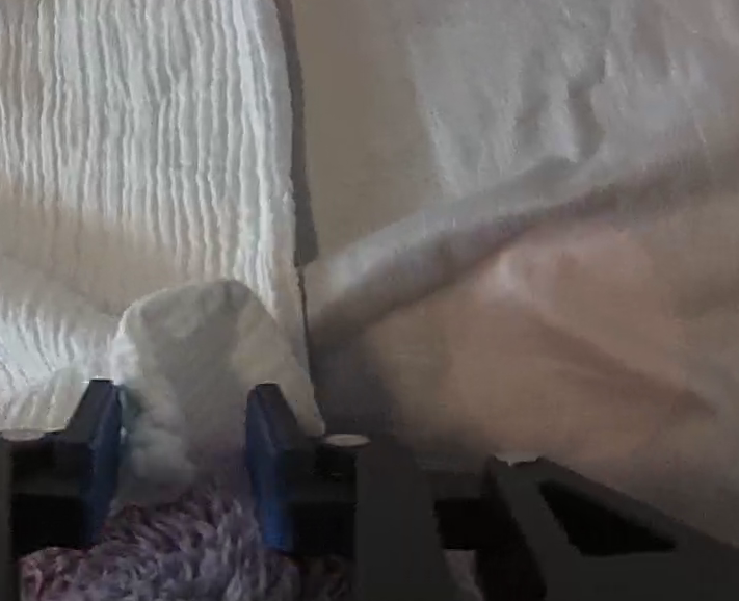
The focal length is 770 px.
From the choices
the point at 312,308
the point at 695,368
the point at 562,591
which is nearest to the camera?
the point at 562,591

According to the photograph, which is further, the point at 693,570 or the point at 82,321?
the point at 82,321

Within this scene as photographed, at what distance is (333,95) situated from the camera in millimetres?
234

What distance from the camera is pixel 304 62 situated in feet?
0.778

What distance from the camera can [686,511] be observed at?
0.649ft

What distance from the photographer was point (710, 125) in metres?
0.199

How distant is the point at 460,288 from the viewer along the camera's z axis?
8.68 inches

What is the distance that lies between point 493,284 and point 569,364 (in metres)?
0.031

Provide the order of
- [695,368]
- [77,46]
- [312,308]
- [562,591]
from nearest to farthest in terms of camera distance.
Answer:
[562,591] → [695,368] → [312,308] → [77,46]

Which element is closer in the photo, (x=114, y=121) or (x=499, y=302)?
(x=499, y=302)

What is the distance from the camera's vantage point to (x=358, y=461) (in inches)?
3.81

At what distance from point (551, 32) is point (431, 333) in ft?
0.304

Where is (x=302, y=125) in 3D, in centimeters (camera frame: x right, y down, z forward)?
(-2.0, -5.4, 23.7)

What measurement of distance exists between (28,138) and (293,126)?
0.108 m

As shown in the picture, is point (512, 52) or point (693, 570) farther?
point (512, 52)

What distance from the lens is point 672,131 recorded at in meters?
0.202

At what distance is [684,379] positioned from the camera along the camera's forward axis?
20.0cm

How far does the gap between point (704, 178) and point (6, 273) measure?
23.4 centimetres

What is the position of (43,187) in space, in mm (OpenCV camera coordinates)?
(-117, -40, 263)

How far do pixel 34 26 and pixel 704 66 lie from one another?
0.240 meters

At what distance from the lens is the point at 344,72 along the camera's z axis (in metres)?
0.233

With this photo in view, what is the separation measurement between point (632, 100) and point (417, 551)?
16.8 cm

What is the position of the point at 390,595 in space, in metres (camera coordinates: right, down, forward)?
(0.003, 0.027, 0.067)
